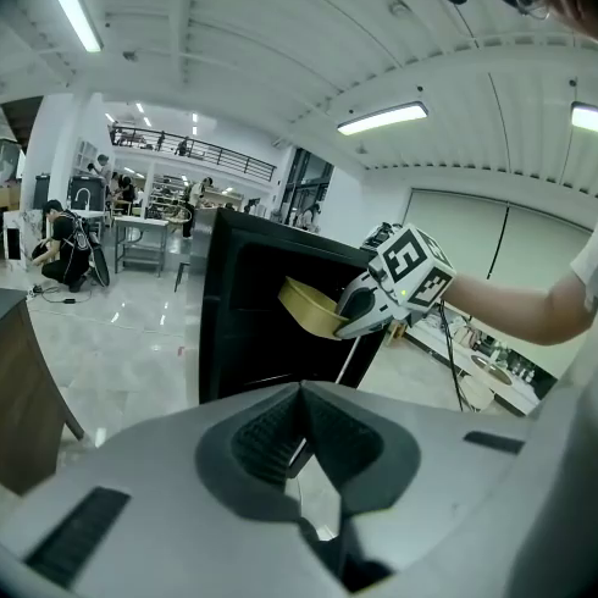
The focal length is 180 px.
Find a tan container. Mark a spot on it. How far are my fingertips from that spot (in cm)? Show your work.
Where the fingertips would meet: at (312, 375), depth: about 11.0 cm
Tan container: at (309, 306), depth: about 28.8 cm
Ahead = object depth - fingertip depth = 28.8 - 11.0 = 17.8 cm
Right of the fingertips: about 0.7 cm
Down from the fingertips: about -2.8 cm
Distance = sqrt(ahead^2 + right^2 + down^2) = sqrt(17.8^2 + 0.7^2 + (-2.8)^2) = 18.0 cm
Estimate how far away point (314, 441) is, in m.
0.09
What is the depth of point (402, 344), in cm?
257.6
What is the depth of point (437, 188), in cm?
249.9
